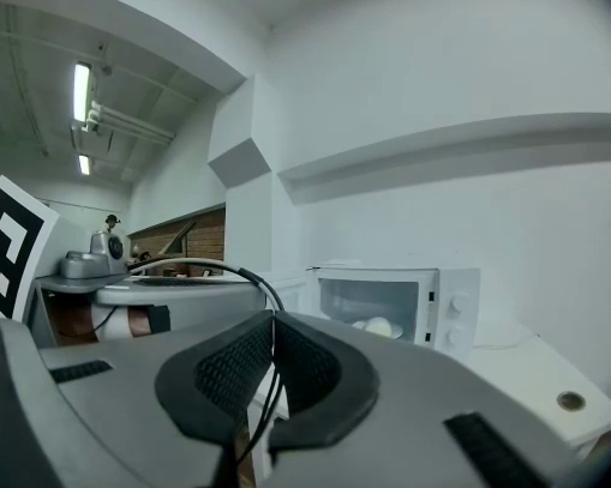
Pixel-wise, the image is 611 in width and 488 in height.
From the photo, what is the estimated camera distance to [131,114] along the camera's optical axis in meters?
1.673

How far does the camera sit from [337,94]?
0.721 m

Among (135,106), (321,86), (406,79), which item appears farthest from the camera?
(135,106)

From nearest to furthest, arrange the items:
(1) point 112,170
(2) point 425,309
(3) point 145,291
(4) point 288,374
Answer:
(3) point 145,291 < (4) point 288,374 < (2) point 425,309 < (1) point 112,170

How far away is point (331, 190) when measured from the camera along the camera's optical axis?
91.3 cm

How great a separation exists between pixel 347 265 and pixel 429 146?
63.4 cm

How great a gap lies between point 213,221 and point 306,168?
1.083 meters

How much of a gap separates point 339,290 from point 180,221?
77.90 inches

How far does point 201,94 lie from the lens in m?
1.680

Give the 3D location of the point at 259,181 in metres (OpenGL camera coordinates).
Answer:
(-0.243, 0.338, -0.921)

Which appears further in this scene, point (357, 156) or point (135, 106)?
point (135, 106)

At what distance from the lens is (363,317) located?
2.365 ft

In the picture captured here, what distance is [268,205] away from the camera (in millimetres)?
881

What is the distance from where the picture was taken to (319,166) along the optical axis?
0.841 m

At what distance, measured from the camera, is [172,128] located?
83.66 inches

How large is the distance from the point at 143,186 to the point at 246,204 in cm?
374.4

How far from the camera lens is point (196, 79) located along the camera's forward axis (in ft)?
4.733

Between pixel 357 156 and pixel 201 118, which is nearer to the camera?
pixel 357 156

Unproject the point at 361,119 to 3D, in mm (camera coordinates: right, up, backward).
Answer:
(259, 524, -669)

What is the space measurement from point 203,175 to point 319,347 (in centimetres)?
175.4

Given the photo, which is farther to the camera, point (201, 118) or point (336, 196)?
point (201, 118)

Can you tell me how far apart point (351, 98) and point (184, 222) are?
2032mm

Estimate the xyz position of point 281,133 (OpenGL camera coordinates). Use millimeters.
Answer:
(-120, 611, -891)
